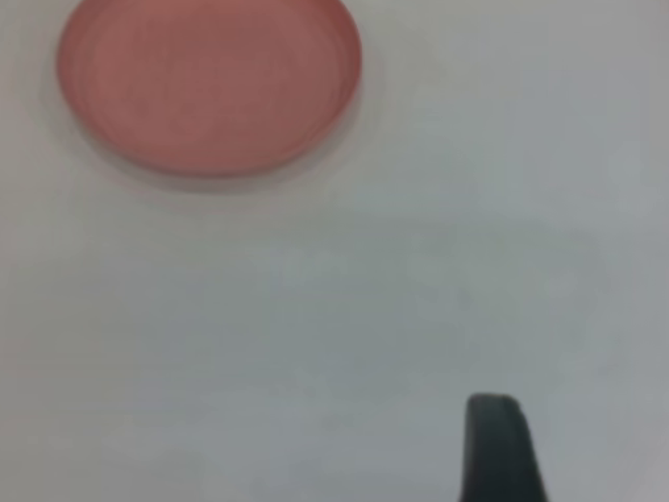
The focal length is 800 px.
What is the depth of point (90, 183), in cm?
50.9
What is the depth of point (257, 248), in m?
0.492
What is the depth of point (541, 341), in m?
0.470
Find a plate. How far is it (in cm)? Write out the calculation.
Position in the image: (210, 59)
Opposite edges: (57, 63), (361, 63)
Span in the image = 361 - 57 = 304 px
True span ~ 20.7 cm
Distance from the camera = focal length * true span / span in the image = 800 * 20.7 / 304 = 54.5 cm
